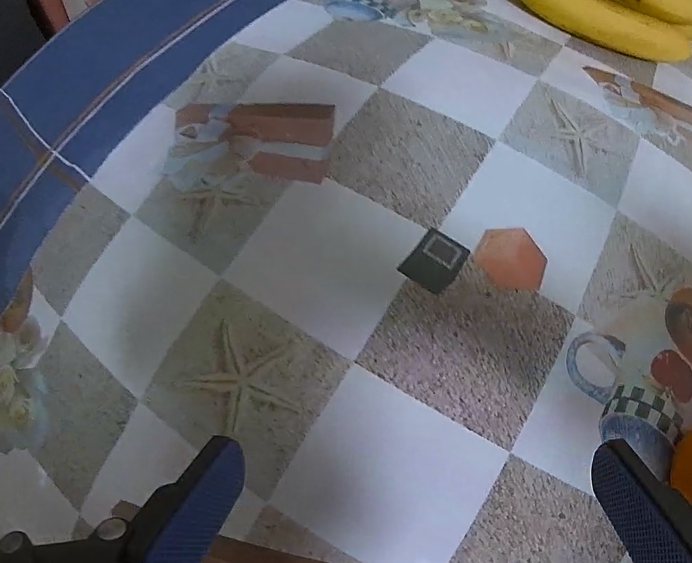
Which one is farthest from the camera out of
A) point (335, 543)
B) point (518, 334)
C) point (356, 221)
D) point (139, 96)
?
point (139, 96)

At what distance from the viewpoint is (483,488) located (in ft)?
0.424

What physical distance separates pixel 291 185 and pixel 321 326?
0.221 ft

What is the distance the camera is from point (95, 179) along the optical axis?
7.97 inches

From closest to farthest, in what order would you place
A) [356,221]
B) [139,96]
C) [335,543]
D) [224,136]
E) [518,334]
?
[335,543] < [518,334] < [356,221] < [224,136] < [139,96]

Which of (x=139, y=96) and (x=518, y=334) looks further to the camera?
(x=139, y=96)

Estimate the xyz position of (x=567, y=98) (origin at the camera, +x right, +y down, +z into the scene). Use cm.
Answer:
(11.8, -10.6, 19.5)

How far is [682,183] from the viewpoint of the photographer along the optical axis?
16.9cm

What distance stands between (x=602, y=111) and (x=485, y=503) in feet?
0.691

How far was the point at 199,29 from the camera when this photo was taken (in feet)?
0.822

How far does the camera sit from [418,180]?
0.588 feet

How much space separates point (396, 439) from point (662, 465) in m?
0.112

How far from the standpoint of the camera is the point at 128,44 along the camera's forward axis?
259 mm

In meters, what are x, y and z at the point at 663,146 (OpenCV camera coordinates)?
(0.175, -0.083, 0.180)

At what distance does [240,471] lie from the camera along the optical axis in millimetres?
104

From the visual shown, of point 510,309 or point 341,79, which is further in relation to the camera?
point 341,79

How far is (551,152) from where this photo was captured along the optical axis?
18.0 cm

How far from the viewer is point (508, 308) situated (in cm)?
15.3

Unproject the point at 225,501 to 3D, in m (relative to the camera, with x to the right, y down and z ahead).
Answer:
(-0.033, 0.055, 0.095)

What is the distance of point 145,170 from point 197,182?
0.037 meters

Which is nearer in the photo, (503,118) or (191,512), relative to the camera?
(191,512)

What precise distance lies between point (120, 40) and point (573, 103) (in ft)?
1.092

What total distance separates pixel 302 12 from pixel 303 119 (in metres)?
0.110
